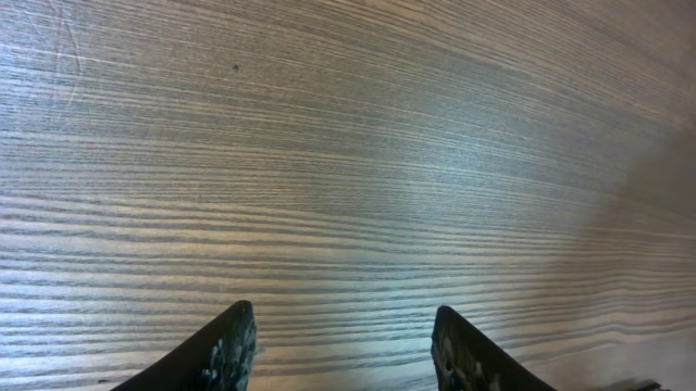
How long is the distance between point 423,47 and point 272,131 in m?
0.11

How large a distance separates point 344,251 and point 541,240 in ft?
0.66

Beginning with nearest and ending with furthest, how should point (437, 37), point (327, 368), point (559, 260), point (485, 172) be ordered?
point (437, 37), point (327, 368), point (485, 172), point (559, 260)

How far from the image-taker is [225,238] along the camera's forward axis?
0.660 ft

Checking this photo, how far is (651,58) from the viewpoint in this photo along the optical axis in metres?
0.34

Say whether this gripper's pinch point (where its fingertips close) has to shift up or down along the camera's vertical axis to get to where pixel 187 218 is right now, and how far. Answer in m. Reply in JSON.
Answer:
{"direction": "up", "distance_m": 0.022}

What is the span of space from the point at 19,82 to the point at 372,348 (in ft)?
0.84

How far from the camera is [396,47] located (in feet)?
0.72

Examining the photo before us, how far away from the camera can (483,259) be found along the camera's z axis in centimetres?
29.7

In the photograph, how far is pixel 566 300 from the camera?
36.6cm

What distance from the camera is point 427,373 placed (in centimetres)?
30.0

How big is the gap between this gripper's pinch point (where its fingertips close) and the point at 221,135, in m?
0.13

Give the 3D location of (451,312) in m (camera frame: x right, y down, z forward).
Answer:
(0.025, 0.028, 0.086)

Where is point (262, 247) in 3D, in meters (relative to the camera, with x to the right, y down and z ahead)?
(-0.052, 0.030, 0.212)

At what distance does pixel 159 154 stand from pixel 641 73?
41.9 cm

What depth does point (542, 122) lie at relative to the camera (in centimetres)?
29.1

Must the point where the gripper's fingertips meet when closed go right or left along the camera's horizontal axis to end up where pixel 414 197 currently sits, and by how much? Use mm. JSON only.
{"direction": "right", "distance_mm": 48}

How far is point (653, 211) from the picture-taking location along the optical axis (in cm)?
40.1

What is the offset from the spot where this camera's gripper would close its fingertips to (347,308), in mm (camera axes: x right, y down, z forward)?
(0, 46, 153)

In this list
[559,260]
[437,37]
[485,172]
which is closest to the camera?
[437,37]

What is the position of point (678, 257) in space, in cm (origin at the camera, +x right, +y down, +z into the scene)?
(43.0, 8.0, 45.6)

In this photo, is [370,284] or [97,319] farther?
[370,284]

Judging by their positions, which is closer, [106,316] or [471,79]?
[106,316]

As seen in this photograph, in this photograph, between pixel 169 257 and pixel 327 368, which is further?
pixel 327 368

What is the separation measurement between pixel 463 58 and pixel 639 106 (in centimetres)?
23.3

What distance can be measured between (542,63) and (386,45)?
0.469 feet

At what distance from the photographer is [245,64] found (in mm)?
186
